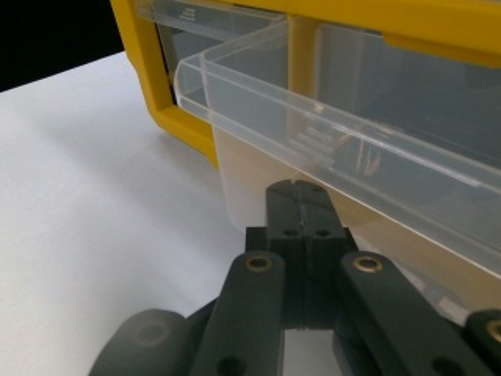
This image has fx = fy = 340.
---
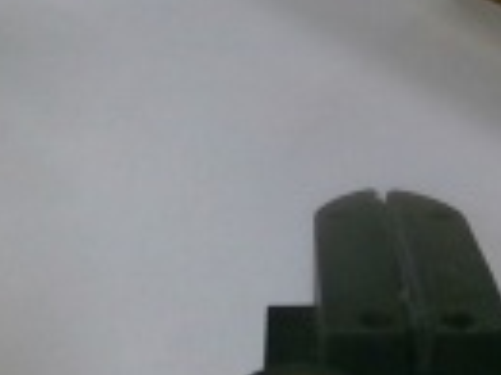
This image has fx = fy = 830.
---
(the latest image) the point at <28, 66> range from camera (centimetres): 33
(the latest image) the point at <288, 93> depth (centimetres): 29
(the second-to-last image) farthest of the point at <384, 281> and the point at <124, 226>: point at <124, 226>
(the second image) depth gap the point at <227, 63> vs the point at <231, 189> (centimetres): 6
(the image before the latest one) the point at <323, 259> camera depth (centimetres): 8
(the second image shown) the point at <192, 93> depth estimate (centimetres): 30
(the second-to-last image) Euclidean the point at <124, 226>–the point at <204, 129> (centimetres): 8
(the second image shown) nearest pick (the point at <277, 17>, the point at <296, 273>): point at <296, 273>
